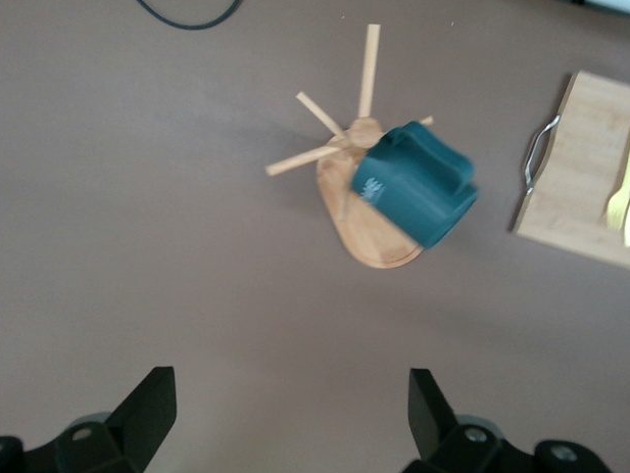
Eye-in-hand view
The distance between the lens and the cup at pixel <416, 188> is 13.5 inches.
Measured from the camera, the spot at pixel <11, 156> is 24.5 inches away.
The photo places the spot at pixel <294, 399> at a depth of 25.9 inches.
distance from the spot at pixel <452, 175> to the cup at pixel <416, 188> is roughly 1.3 inches
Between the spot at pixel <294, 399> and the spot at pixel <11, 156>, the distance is 23.5 inches.
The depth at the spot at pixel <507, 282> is 24.0 inches.
